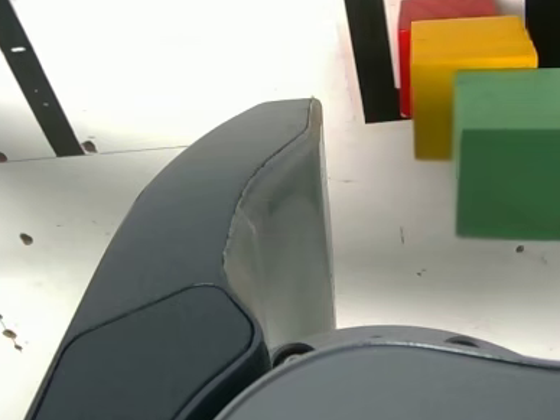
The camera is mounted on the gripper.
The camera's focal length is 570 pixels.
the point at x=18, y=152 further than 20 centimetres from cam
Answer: Yes
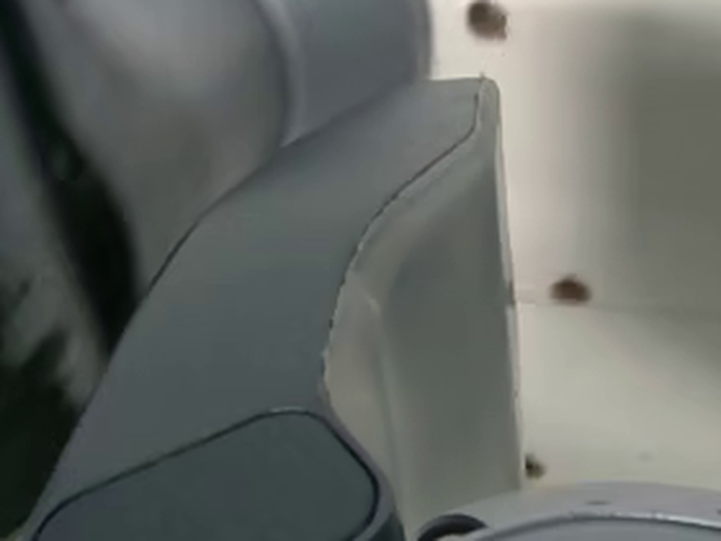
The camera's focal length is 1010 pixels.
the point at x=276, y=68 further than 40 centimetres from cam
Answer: No
